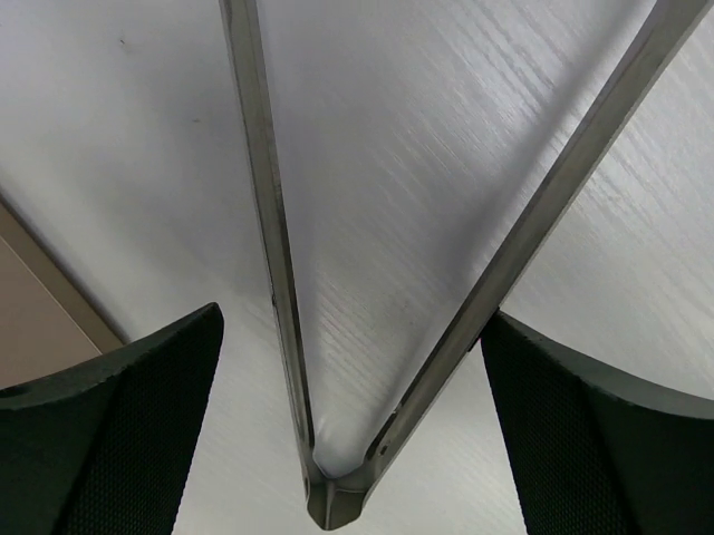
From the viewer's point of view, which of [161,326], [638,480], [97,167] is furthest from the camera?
[161,326]

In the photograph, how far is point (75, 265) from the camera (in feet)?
0.526

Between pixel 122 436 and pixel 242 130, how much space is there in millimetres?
93

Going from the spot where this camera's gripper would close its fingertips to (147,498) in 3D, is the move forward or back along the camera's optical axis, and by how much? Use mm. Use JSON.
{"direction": "back", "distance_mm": 51}

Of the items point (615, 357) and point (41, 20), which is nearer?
point (41, 20)

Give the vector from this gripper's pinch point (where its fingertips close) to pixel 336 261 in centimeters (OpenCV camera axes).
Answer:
(-0.5, -2.0, 0.2)

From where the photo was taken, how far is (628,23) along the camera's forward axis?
0.388 ft

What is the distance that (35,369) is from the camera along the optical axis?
181 mm

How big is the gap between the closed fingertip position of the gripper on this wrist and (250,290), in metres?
0.039

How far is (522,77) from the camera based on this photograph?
0.412 feet

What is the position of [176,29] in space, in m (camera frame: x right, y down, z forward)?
(-0.054, -0.070, 0.128)

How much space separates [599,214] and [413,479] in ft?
0.427

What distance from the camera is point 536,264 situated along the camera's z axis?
14.6 centimetres

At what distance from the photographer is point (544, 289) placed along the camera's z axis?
149 mm

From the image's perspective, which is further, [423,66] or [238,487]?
[238,487]

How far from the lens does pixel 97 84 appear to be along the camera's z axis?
136mm

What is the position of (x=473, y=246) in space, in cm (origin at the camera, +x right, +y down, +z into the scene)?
(3.8, -0.7, 14.6)

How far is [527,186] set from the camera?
0.450 ft

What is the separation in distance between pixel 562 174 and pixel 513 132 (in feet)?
0.068

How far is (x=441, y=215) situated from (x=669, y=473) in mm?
95

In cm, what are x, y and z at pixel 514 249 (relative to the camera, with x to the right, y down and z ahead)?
(5.2, -0.6, 14.4)

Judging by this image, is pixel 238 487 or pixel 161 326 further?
pixel 238 487

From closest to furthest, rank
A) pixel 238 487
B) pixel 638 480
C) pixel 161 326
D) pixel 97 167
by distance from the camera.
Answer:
pixel 638 480 → pixel 97 167 → pixel 161 326 → pixel 238 487

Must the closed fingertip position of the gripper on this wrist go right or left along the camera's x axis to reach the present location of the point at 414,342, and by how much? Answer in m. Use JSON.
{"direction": "right", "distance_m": 0.023}

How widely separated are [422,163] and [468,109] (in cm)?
2.0

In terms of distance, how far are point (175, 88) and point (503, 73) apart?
99mm

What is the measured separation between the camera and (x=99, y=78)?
13.5cm
